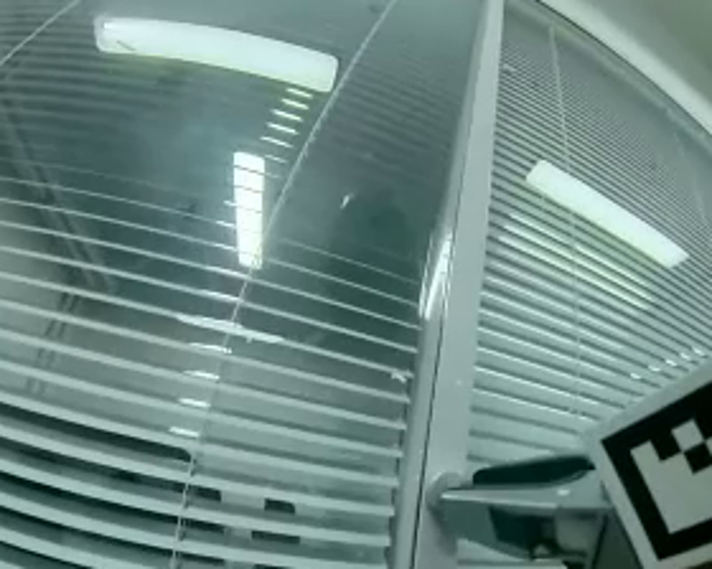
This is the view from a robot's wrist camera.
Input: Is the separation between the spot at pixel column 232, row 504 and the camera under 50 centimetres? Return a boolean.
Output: True
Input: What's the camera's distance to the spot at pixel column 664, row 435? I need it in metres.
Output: 0.096
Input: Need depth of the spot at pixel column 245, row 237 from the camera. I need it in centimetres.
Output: 35.1
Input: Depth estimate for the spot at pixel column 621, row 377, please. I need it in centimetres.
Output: 35.4
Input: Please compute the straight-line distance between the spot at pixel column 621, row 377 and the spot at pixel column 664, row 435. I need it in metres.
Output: 0.323
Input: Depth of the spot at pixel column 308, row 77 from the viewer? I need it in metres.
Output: 0.487
